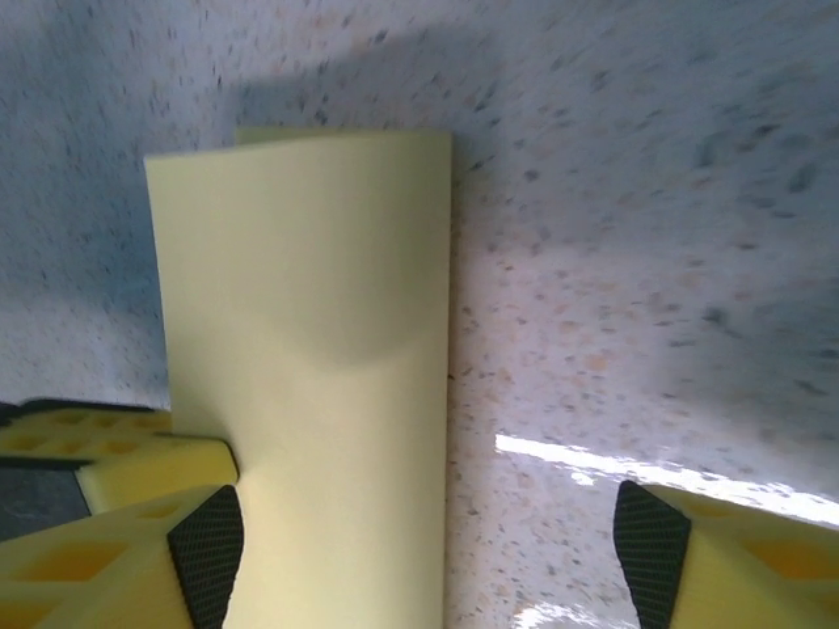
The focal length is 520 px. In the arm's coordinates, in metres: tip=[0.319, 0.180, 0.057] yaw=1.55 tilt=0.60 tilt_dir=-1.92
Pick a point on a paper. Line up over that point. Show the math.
Paper: at (302, 241)
Spot straight below the gripper: (529, 411)
Error right in the image ≈ -0.048 m
Error up in the image ≈ 0.044 m
Image right, in the arm's axes = (cos(yaw), sin(yaw)) = (cos(1.55), sin(1.55)) = (0.021, 1.000)
Image up, in the arm's axes = (-sin(yaw), cos(yaw)) = (-1.000, 0.021)
Move = error right × image right + error up × image up = -0.048 × (0.021, 1.000) + 0.044 × (-1.000, 0.021) = (-0.045, -0.047) m
New position = tip + move = (0.319, 0.180) + (-0.045, -0.047) = (0.274, 0.133) m
Length of the move = √((-0.045)² + (-0.047)²) = 0.065 m
Lined up already (within 0.02 m)? 0.065 ≥ 0.02, so no
